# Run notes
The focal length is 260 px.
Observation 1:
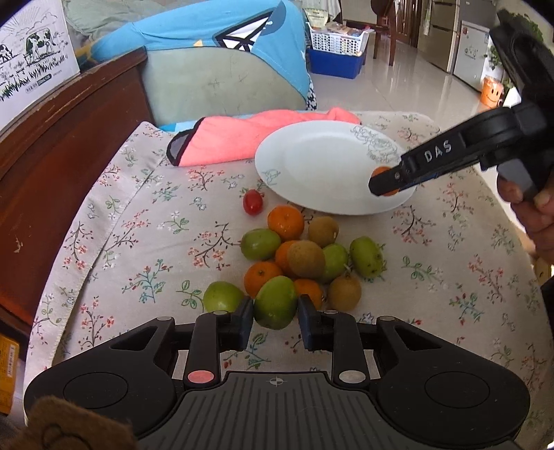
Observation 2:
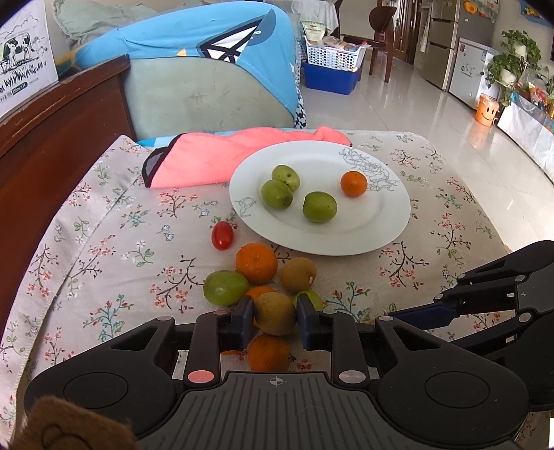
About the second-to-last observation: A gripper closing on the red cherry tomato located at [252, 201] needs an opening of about 2.2 centimeters.
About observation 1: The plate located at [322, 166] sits 30.7 centimeters from the camera.
